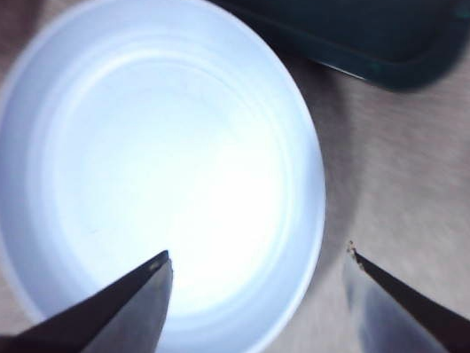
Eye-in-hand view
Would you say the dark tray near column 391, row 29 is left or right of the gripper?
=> Right
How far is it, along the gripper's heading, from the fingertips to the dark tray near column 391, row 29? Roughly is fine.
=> 0.08 meters
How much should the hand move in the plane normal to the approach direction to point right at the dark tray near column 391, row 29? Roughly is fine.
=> 0.06 meters right; 0.07 meters up
